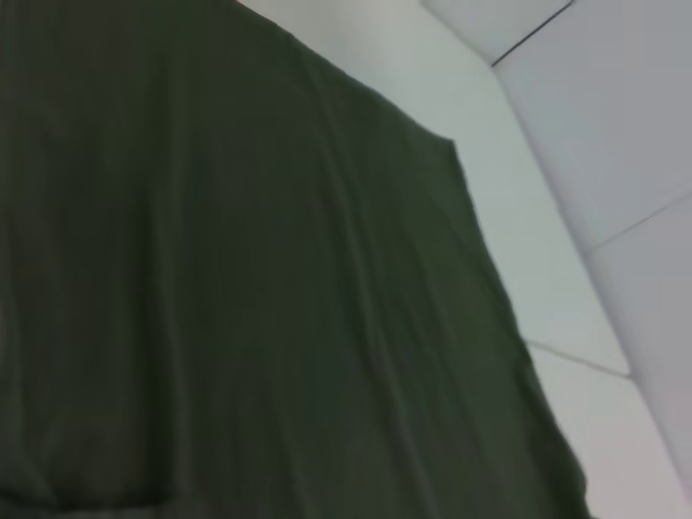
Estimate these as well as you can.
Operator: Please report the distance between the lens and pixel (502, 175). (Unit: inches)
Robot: 33.4 in.
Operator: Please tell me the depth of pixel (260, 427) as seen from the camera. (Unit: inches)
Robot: 13.2 in.
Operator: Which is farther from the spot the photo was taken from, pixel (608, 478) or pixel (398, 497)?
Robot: Pixel (608, 478).
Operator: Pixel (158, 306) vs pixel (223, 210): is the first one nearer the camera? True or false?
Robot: True.
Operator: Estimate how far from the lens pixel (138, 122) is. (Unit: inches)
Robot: 15.3 in.
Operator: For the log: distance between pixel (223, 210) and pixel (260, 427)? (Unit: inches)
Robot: 5.4 in.
